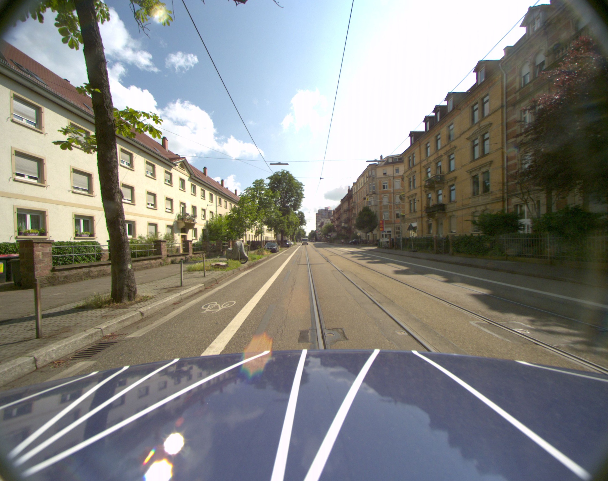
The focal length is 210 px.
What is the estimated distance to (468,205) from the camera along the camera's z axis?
22.3m

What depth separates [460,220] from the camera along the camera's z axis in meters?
23.8

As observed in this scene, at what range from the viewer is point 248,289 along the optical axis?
7738 mm

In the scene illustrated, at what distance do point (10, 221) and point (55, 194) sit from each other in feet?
8.74

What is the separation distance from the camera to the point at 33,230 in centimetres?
1206

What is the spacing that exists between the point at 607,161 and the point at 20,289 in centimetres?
2033

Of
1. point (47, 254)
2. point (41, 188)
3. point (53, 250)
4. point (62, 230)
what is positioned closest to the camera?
point (47, 254)

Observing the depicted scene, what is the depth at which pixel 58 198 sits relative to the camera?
1287 cm

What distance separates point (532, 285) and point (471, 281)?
5.17 feet

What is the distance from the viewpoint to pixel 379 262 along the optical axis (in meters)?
14.5

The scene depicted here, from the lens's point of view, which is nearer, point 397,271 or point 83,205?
point 397,271

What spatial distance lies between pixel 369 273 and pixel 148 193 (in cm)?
2178

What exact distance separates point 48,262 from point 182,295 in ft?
16.6

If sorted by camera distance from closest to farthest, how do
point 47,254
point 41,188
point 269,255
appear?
1. point 47,254
2. point 41,188
3. point 269,255

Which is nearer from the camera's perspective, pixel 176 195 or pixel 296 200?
pixel 176 195

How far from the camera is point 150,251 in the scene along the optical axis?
40.7ft

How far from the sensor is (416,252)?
2065 cm

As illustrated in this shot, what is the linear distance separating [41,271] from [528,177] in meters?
18.5

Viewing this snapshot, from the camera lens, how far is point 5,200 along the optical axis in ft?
34.7

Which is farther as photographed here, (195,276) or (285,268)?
(285,268)

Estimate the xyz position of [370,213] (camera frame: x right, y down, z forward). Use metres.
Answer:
(14.89, -6.68, 48.55)

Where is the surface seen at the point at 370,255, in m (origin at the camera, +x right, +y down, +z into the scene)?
(6.13, 1.17, 19.90)

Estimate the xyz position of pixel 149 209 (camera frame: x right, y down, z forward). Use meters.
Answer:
(-14.81, -3.17, 20.27)
